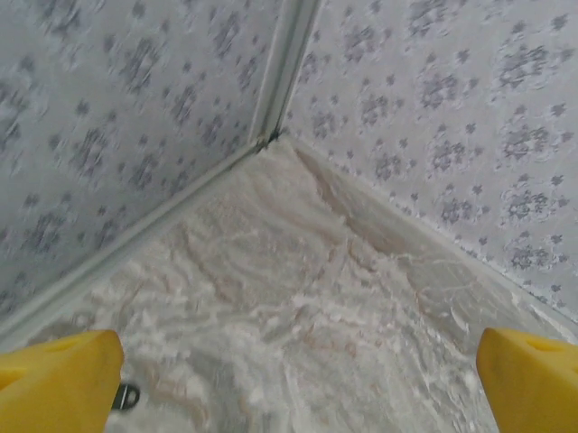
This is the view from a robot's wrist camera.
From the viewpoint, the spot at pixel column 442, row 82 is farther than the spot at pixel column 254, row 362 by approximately 9.0 centimeters.
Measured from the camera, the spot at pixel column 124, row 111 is 31.6 centimeters away.
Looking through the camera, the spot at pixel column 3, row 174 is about 25.1 centimeters away.
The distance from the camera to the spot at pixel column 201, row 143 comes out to 46.8 centimeters.
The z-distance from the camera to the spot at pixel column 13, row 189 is 26.5 centimeters.
